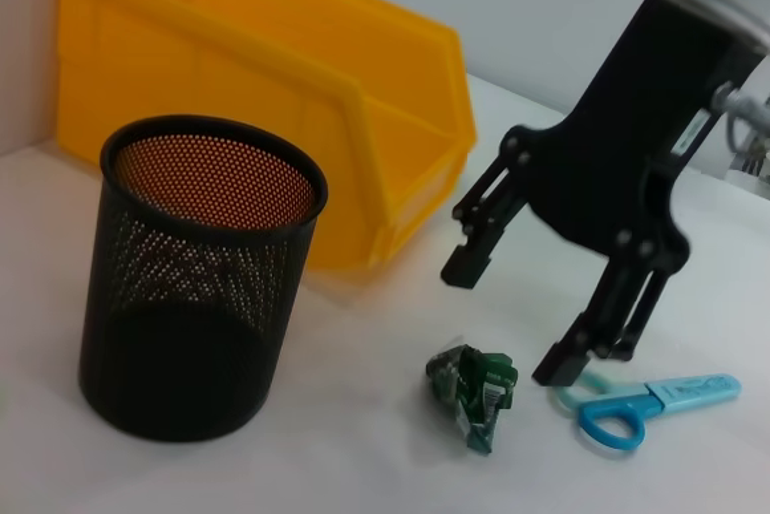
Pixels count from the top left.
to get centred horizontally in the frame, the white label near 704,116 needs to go left.
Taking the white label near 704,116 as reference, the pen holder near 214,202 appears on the left side in the photo.
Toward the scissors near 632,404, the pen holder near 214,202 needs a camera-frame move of 19.6 centimeters to the right, 10.2 centimeters down and 6.2 centimeters forward.
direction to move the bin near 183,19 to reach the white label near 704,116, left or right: right
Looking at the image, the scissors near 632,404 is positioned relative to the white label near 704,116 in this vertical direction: down.
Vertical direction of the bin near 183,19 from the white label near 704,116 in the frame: up
